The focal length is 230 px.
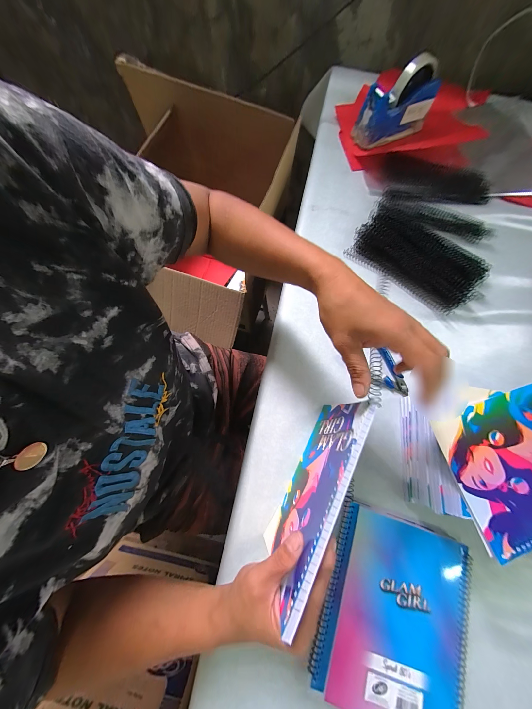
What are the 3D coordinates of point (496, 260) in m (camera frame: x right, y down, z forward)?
(0.450, -0.184, 0.442)

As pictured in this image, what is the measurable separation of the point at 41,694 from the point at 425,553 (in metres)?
0.412

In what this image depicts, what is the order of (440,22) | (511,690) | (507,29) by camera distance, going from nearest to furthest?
(511,690), (507,29), (440,22)

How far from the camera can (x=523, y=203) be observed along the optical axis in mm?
477

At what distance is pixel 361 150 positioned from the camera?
0.510 m

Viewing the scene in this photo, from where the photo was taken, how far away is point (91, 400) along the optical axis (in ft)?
0.588

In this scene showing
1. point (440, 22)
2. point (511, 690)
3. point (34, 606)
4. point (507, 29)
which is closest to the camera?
point (34, 606)

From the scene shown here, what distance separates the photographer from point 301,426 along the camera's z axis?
346 millimetres

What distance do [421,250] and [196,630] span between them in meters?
0.588

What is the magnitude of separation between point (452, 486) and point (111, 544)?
0.369m

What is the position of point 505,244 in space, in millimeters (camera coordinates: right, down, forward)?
(469, -215, 444)

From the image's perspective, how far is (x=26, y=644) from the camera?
7.46 inches

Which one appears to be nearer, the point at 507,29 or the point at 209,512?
the point at 209,512

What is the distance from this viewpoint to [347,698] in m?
0.251

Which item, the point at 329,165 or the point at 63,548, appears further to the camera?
the point at 329,165

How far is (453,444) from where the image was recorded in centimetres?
25.9

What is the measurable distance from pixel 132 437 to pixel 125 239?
0.182 metres

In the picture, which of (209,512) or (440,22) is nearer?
(209,512)

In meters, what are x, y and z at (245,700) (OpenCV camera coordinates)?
(-0.024, 0.401, 0.263)

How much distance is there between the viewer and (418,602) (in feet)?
0.911

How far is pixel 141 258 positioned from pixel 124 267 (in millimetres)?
34

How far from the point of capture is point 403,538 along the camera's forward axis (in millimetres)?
296

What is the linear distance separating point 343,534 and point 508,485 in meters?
0.197
